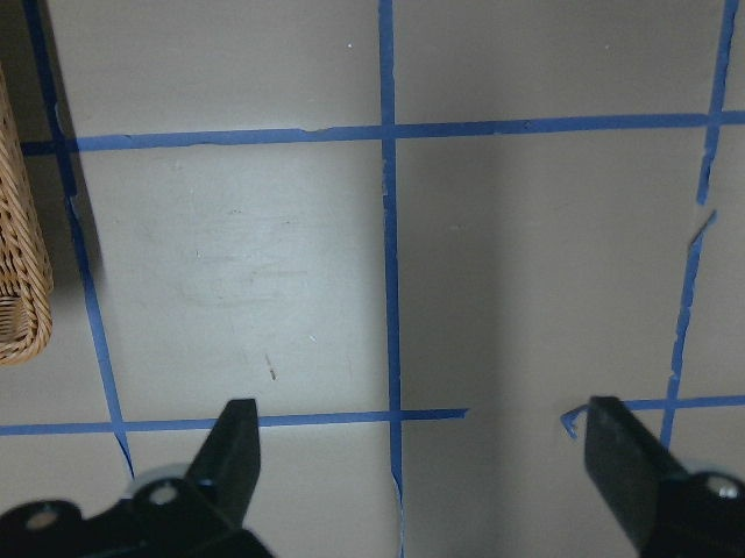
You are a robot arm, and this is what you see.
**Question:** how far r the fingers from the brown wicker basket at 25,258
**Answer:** ~32.4 cm

